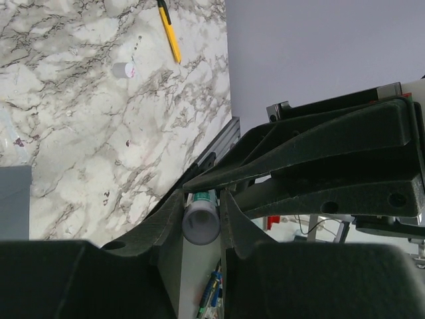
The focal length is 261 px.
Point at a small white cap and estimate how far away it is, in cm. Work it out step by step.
Position in the image: (123, 70)
Opposite edges: (111, 70), (134, 70)
Size in pixels = 134 - 111 = 23 px
Real size ≈ 2.9 cm
Distance from the camera = focal length · real size / size in pixels = 261 · 2.9 / 23 = 32.9 cm
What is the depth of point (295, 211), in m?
0.153
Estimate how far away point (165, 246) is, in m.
0.085
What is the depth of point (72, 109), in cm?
29.3
